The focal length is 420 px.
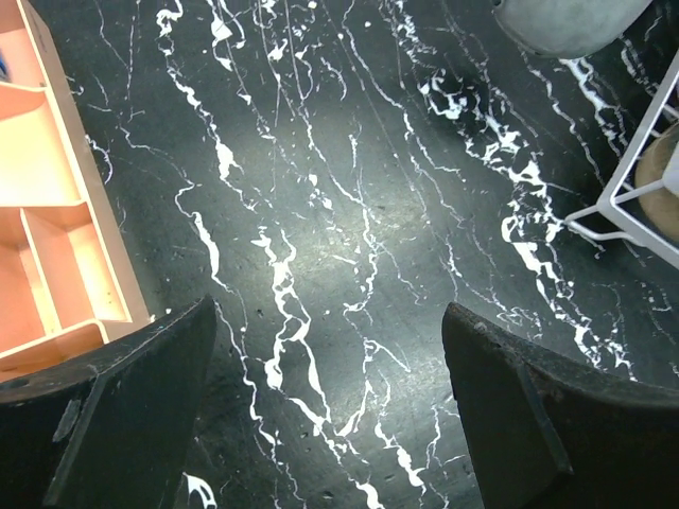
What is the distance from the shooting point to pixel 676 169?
0.801ft

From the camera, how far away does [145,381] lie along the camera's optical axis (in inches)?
3.72

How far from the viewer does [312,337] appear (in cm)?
30.0

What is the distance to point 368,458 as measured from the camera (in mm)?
291

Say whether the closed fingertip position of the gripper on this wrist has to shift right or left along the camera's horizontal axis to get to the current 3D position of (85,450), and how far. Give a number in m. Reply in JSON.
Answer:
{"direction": "left", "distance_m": 0.041}

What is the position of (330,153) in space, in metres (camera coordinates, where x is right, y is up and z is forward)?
(-0.001, 0.081, 0.325)

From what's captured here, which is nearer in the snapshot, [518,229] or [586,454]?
[586,454]

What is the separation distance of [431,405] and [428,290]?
0.277ft

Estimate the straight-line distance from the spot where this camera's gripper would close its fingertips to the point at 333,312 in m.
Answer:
0.157

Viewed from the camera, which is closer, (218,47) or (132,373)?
(132,373)

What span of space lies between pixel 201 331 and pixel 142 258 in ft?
0.613

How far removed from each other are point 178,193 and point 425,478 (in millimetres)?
272

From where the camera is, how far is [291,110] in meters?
0.326

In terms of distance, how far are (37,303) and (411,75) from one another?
0.323 metres

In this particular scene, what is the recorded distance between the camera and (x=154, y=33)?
1.059 ft

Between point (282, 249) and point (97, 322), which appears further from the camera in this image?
point (282, 249)

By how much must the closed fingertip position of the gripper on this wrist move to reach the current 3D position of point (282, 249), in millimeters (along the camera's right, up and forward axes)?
(-34, 24, 158)

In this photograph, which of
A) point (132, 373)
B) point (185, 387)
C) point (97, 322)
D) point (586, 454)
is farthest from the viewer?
point (97, 322)

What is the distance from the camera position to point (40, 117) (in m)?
0.274

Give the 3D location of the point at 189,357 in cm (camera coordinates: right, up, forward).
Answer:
(-4.2, -3.0, 12.3)

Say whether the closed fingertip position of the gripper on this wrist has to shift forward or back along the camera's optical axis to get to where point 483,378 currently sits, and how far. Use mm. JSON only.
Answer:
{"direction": "back", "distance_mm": 43}

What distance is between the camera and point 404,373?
0.304 metres

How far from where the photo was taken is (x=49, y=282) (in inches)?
8.94

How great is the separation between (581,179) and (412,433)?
252 mm

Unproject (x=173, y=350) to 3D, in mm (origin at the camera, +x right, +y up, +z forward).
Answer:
(-42, -25, 110)

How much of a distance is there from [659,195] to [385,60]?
0.223 metres

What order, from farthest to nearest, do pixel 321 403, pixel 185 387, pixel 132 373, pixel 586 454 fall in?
1. pixel 321 403
2. pixel 185 387
3. pixel 132 373
4. pixel 586 454
